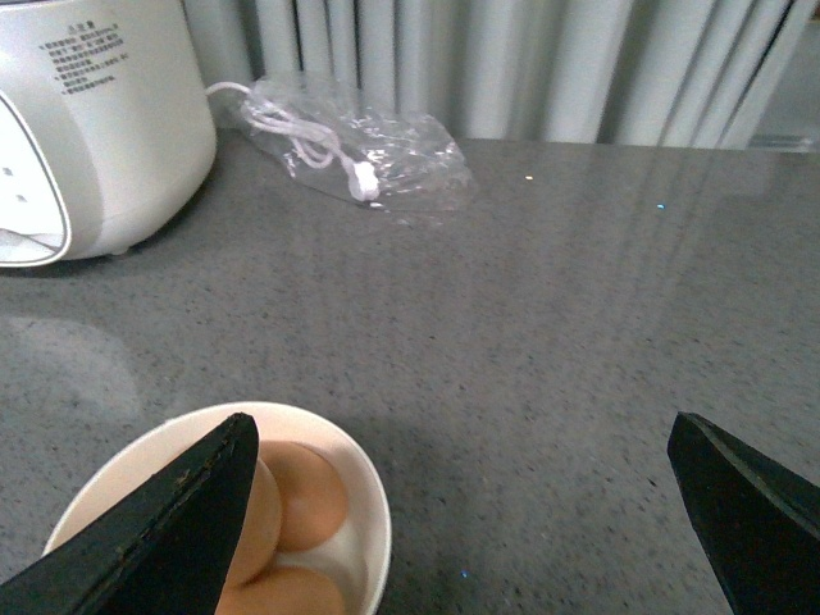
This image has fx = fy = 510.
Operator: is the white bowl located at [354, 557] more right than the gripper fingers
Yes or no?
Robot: no
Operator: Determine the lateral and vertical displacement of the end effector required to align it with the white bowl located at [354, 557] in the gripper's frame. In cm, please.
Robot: It's 3.0 cm to the left and 11.2 cm down in the gripper's frame.
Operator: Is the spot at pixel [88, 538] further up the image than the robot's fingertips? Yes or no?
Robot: No.
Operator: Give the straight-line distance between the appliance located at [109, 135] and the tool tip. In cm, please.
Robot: That's about 30.9 cm.
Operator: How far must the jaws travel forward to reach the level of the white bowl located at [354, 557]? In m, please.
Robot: Roughly 0.048 m ahead of the tips.
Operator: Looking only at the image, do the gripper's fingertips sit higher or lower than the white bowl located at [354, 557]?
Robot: The gripper's fingertips are higher in the image.
